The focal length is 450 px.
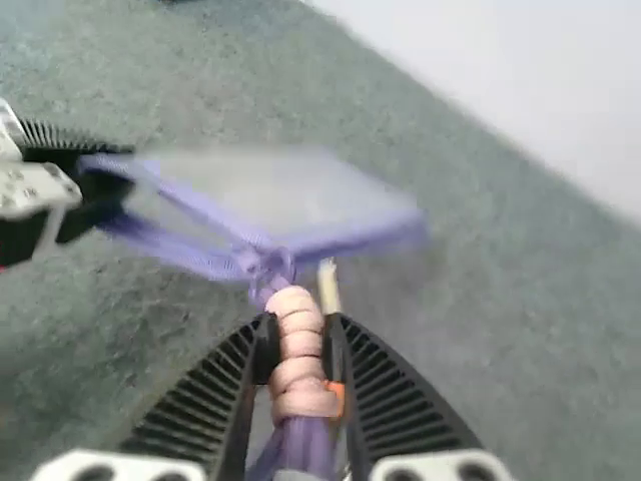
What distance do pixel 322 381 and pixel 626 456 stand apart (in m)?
0.332

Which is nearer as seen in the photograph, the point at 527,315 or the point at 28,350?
the point at 28,350

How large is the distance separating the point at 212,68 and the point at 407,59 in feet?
0.740

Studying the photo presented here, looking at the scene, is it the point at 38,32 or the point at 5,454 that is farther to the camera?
the point at 38,32

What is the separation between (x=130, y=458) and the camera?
0.237 feet

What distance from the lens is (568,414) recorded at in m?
0.345

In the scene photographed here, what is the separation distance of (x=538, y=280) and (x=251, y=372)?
367 mm

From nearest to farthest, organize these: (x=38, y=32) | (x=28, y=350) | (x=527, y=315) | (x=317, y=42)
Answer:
1. (x=28, y=350)
2. (x=527, y=315)
3. (x=38, y=32)
4. (x=317, y=42)

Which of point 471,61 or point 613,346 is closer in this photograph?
point 613,346

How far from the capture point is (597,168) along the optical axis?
48.1 cm

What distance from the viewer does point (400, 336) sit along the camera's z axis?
1.153ft

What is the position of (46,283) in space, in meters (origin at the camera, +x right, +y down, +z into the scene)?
(-0.198, 0.029, 0.316)

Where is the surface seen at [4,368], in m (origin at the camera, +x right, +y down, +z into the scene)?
(-0.205, 0.080, 0.283)

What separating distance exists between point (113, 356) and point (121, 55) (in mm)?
307

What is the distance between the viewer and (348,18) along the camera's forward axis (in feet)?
1.804

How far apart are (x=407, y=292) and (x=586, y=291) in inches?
6.90

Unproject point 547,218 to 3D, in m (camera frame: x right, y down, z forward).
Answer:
(0.218, -0.022, 0.456)

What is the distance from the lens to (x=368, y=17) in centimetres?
53.3

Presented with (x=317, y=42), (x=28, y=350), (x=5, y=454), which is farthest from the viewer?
(x=317, y=42)

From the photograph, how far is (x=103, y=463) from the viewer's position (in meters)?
0.070

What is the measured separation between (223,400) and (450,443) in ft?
0.145

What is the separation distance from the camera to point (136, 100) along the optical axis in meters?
0.423

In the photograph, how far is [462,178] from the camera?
46.1 cm
